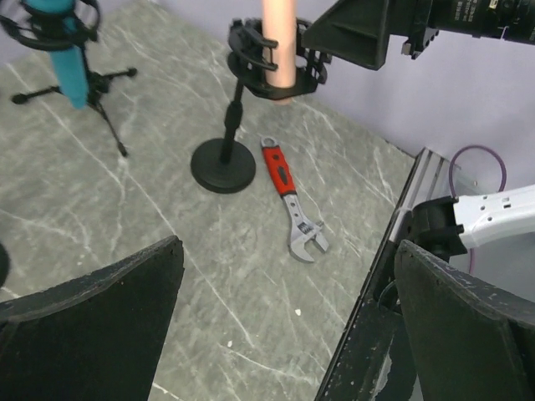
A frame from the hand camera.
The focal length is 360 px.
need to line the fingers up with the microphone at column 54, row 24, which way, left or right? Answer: left
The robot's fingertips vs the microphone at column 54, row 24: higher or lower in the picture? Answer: lower
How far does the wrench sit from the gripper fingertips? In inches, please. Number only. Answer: 17.3
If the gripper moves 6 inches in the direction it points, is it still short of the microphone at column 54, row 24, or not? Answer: yes
